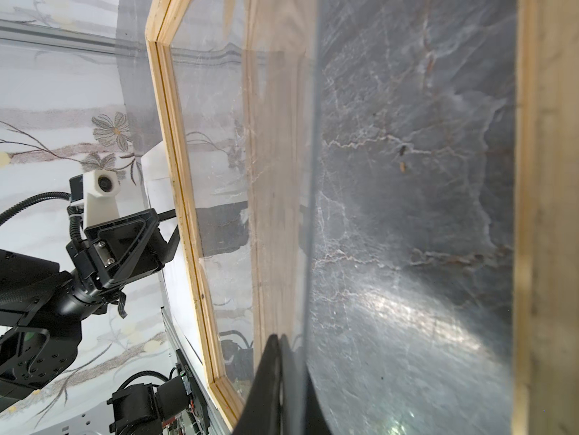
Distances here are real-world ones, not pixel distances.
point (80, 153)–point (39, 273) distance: 0.485 metres
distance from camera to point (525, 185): 0.067 metres
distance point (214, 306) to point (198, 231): 0.091 metres
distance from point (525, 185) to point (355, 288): 0.075 metres
